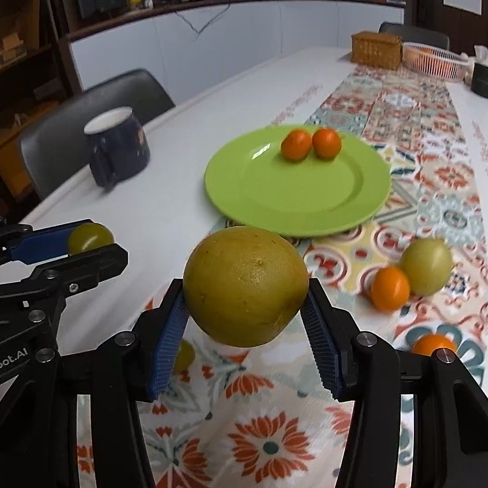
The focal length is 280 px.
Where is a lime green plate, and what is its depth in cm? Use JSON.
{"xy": [313, 196], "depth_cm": 30.8}
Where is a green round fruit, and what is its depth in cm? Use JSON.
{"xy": [427, 264], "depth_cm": 18.5}
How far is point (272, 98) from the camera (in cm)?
56.8
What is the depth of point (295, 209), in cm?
29.5
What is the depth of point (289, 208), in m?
0.297
